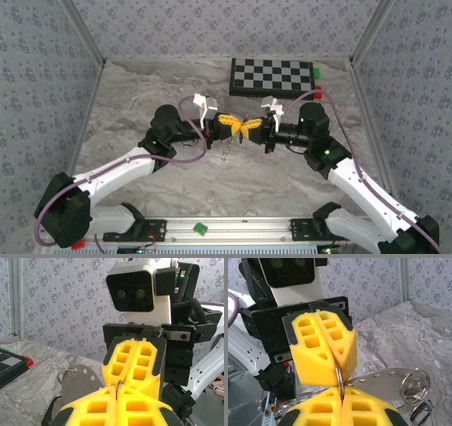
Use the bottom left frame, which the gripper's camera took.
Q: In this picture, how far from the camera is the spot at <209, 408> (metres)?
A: 0.570 m
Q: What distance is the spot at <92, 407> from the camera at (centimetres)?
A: 7.3 cm
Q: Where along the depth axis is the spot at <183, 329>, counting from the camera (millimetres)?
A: 142 mm
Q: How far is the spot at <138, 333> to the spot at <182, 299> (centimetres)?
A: 10.0 cm
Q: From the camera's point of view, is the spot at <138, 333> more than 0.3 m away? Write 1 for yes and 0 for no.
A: 0
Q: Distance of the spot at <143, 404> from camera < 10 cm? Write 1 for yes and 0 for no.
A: 1
